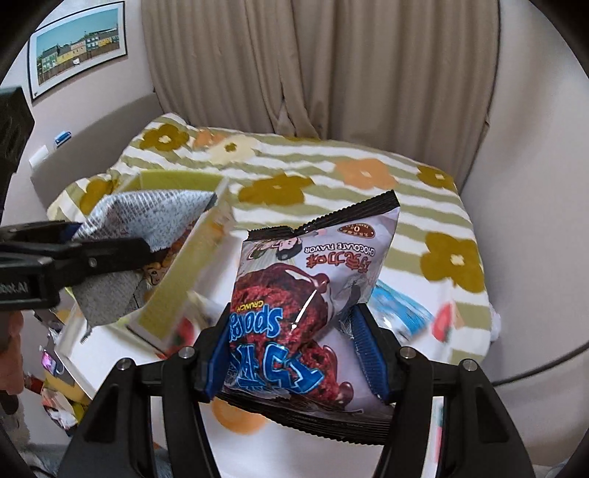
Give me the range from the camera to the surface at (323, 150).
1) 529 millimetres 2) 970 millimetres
2) 970 millimetres
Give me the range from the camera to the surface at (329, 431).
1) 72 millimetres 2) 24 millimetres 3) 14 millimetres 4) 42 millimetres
1) 72 millimetres
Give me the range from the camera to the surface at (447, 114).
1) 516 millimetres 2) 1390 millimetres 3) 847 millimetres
3) 847 millimetres
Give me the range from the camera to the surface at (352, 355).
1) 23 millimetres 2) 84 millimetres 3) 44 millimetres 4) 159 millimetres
2) 84 millimetres
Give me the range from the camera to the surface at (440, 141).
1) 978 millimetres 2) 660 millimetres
1) 978 millimetres
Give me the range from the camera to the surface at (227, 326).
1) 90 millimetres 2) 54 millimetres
1) 90 millimetres
